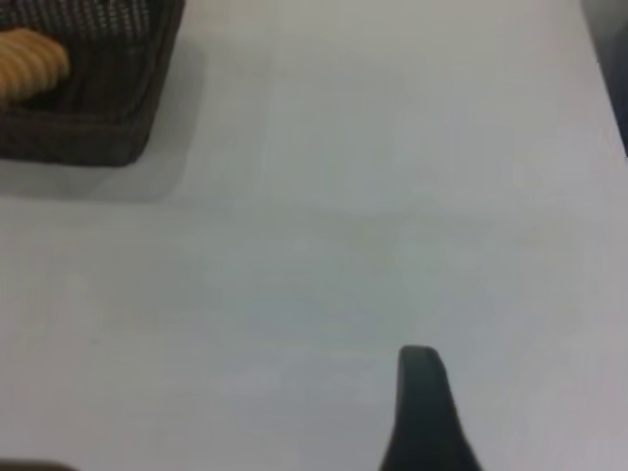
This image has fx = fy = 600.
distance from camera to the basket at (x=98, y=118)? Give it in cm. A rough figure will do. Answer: about 45cm
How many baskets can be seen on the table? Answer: There is one basket.
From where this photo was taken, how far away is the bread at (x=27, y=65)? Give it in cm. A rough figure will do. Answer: about 53cm
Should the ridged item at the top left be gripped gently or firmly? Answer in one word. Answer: Gently
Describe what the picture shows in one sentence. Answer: A pale tabletop is mostly empty, with a dark basket holding a tan, ridged item that looks like bread in the top left corner and a dark gripper finger at the bottom.
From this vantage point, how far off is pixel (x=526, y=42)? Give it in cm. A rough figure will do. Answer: about 64cm
